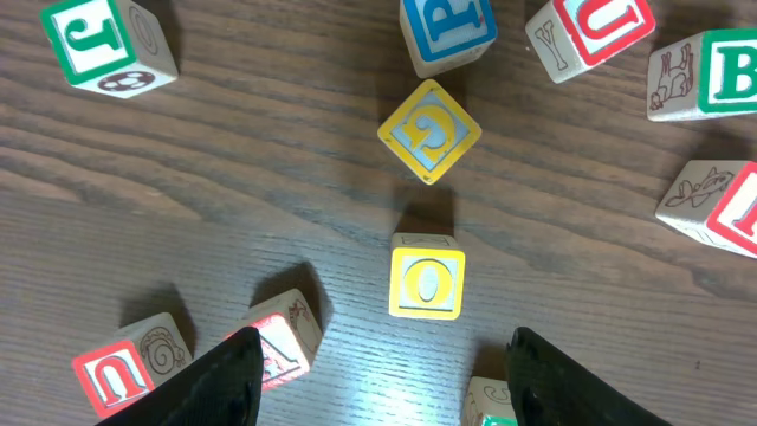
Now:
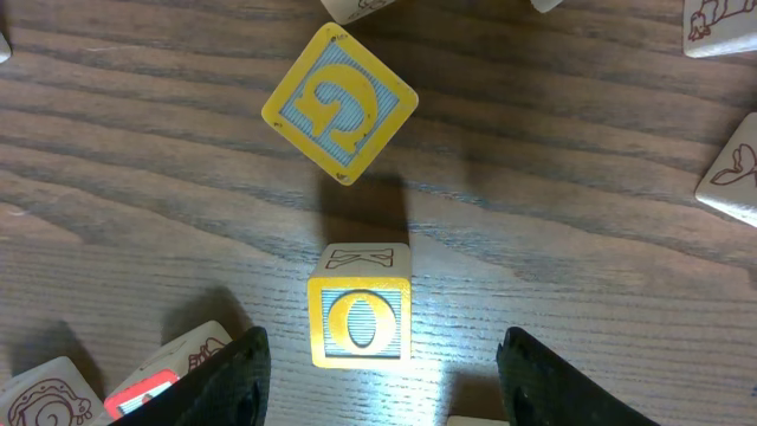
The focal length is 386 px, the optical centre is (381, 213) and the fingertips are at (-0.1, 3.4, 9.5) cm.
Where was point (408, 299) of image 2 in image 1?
[462, 269]
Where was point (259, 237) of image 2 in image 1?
[342, 224]
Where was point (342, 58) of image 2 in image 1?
[435, 102]
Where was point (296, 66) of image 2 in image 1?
[404, 104]
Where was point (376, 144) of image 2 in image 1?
[452, 159]
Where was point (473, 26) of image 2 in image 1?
[510, 87]
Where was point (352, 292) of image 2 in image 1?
[424, 260]
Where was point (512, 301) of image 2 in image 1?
[525, 285]
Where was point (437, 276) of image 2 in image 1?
[472, 263]
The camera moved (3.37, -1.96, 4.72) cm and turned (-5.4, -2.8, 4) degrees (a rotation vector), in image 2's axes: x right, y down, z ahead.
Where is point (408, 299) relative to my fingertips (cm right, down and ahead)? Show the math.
Same point in image 1: (462, 269)
Lens distortion: small
Corrected for the turn = (462, 269) rotated by (5.4, 2.8, -4) degrees = (484, 226)
Parallax in x = 484 - 408 = 76 px
Pixels from centre = 484 - 381 = 103 px
Depth = (focal length * move right - pixels from centre * move ahead) / parallax = (386 * 3.37 - 103 * 4.72) / 76 = (1300.82 - 486.16) / 76 = 814.66 / 76 = 10.7 cm
Right of the camera = (x - centre x) * depth / focal length = (408 - 381) * 10.7 / 386 = 0.7 cm
Down from the camera = (y - centre y) * depth / focal length = (299 - 213) * 10.7 / 386 = 2.4 cm
From the fingertips = (right, down, depth) - fingertips = (0.7, 2.4, 10.7) - (-0.1, 3.4, 9.5) = (0.8, -1.0, 1.2) cm
If I closed now, would that point be between the fingertips? maybe
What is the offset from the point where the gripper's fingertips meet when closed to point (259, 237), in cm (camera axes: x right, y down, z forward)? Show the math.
Same point in image 1: (342, 224)
Lens distortion: small
Corrected for the turn = (342, 224) rotated by (5.4, 2.8, -4) degrees = (361, 190)
Parallax in x = 361 - 259 = 102 px
Pixels from centre = 361 - 381 = -20 px
Depth = (focal length * move right - pixels from centre * move ahead) / parallax = (386 * 3.37 - (-20) * 4.72) / 102 = (1300.82 - (-94.4)) / 102 = 1395.22 / 102 = 13.7 cm
Right of the camera = (x - centre x) * depth / focal length = (259 - 381) * 13.7 / 386 = -4.3 cm
Down from the camera = (y - centre y) * depth / focal length = (237 - 213) * 13.7 / 386 = 0.9 cm
From the fingertips = (right, down, depth) - fingertips = (-4.3, 0.9, 13.7) - (-0.1, 3.4, 9.5) = (-4.2, -2.5, 4.2) cm
If I closed now, would that point be between the fingertips? no
